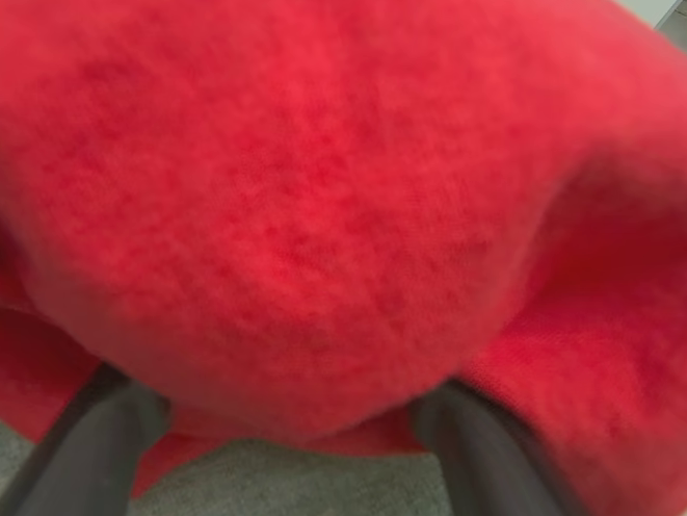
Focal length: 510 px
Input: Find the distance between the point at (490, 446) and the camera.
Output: 76 mm
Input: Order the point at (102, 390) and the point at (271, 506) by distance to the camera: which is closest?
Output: the point at (102, 390)
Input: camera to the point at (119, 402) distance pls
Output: 76 mm
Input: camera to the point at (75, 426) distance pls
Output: 69 mm
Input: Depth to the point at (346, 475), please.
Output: 129 mm
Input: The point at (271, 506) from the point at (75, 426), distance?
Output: 64 mm
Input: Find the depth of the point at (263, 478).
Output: 122 mm
